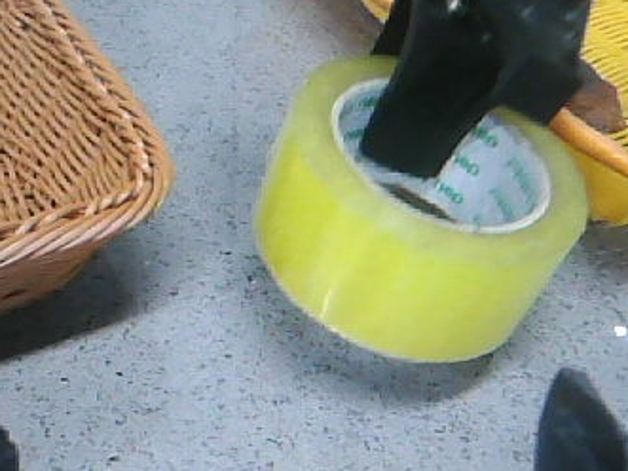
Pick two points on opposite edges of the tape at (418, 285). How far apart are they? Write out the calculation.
Actual span ≈ 10.2 cm
Edge pixels: (273, 155), (546, 279)
Span in the image = √((546 − 273)² + (279 − 155)²) = 300 px
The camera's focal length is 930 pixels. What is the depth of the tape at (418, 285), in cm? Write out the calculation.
Distance = focal length × actual span ÷ span in the image = 930 × 10.2 ÷ 300 = 31.6 cm
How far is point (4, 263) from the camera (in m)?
0.296
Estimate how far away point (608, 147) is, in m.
0.360
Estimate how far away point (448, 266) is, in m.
0.292
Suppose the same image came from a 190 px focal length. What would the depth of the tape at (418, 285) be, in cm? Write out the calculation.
Distance = focal length × actual span ÷ span in the image = 190 × 10.2 ÷ 300 = 6.5 cm
